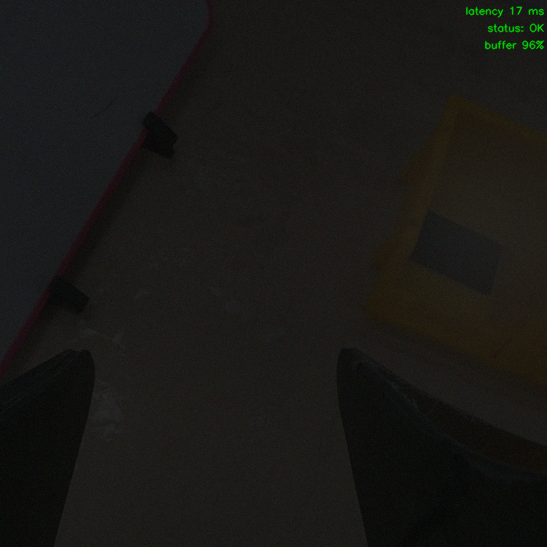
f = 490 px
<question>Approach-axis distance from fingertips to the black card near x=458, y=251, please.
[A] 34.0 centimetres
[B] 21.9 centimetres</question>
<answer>B</answer>
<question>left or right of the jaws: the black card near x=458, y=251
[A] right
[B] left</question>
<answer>A</answer>
